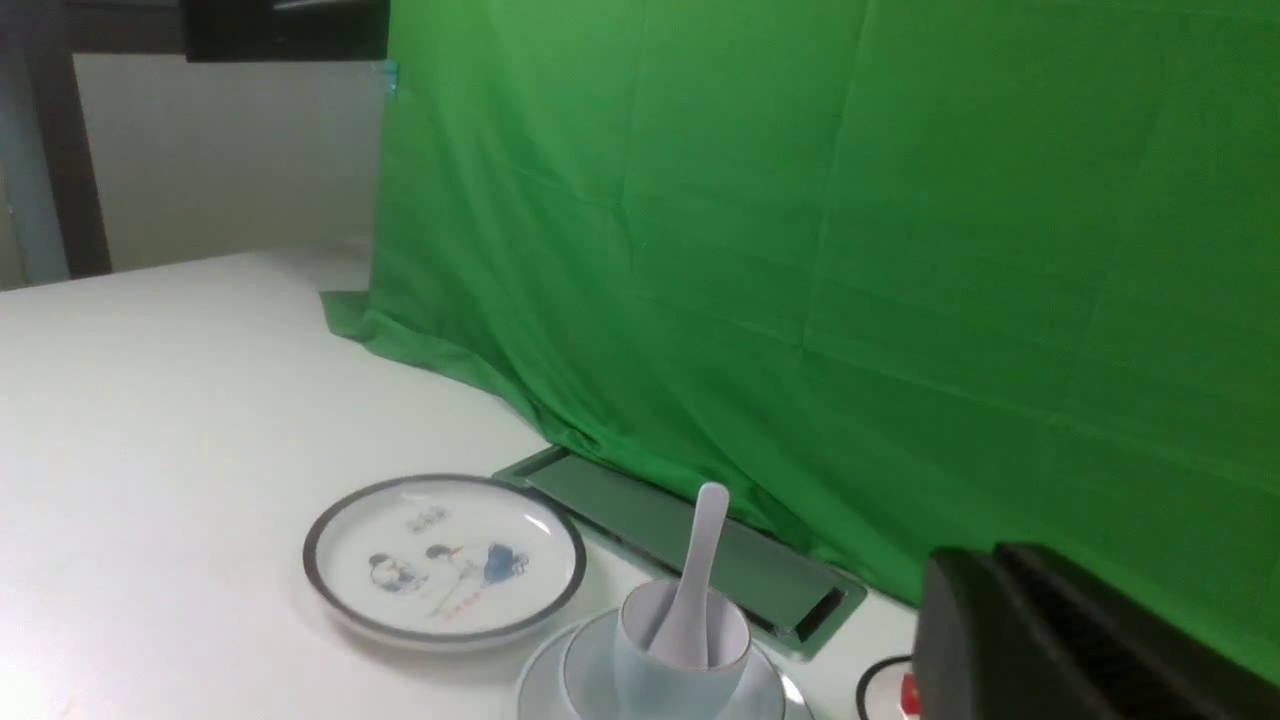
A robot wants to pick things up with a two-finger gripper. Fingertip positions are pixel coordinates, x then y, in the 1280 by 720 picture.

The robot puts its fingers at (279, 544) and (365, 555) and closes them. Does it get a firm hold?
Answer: Yes

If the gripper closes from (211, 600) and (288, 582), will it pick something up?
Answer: No

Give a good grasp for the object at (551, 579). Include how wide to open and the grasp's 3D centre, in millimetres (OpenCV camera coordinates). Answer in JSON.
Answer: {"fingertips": [[391, 664], [472, 589]], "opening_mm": 88, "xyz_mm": [-144, 159, 584]}

